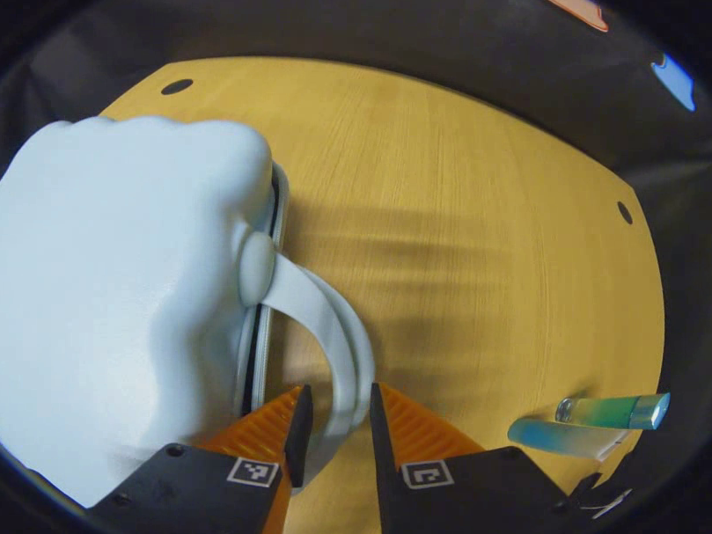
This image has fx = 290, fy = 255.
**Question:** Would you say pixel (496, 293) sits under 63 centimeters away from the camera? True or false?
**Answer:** True

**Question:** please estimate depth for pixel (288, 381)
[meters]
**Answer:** 0.196 meters

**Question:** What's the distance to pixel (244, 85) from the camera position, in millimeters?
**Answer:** 318 millimeters

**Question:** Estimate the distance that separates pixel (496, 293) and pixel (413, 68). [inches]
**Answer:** 16.7 inches

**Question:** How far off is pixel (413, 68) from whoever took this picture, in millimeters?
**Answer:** 355 millimeters

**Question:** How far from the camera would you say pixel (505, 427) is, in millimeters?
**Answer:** 216 millimeters

